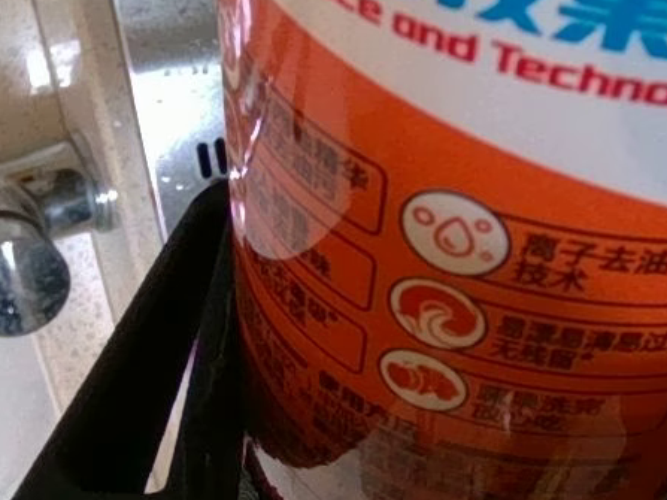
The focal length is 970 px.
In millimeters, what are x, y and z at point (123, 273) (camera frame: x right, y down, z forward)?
(-98, 11, 459)

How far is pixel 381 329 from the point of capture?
6.5 cm

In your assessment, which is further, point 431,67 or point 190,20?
point 190,20

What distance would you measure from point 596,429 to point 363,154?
27 mm

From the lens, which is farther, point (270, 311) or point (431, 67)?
point (270, 311)

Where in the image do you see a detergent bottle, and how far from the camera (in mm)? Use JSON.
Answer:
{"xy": [533, 151], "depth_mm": 52}

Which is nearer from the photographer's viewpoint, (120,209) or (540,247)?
(540,247)

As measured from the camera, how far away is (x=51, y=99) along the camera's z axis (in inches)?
19.71

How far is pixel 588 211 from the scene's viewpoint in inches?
2.11

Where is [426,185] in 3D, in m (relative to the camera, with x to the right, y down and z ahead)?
(0.005, -0.004, 0.055)

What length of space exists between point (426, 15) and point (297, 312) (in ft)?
0.090

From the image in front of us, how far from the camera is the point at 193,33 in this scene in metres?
0.422

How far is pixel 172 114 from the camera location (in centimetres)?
43.3

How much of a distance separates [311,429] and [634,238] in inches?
1.29

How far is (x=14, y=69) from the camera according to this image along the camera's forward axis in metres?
0.486

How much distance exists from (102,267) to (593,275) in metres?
0.429

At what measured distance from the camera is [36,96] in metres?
0.496

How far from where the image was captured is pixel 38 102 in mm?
497
